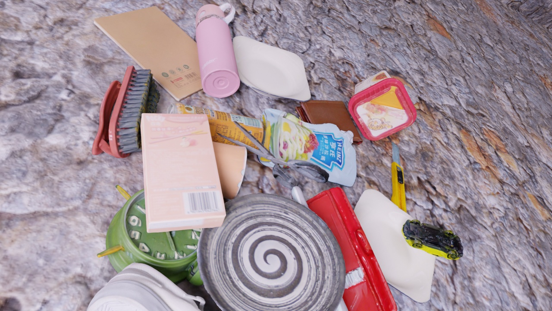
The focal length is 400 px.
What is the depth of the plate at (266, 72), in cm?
78.8
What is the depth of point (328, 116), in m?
0.770
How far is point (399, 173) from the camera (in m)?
0.782
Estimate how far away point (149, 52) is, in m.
0.711
